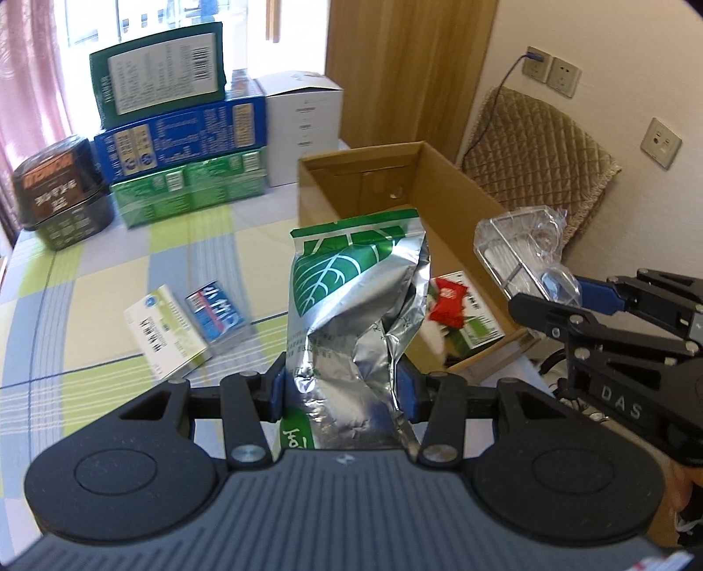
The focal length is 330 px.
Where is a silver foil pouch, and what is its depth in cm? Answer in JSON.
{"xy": [360, 274], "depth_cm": 14.0}
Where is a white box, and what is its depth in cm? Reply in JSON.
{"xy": [303, 102], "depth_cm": 47.8}
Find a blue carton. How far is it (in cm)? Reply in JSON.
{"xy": [230, 125], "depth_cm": 44.4}
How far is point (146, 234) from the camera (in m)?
0.482
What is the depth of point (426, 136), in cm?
89.0
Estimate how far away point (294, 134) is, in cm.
51.7
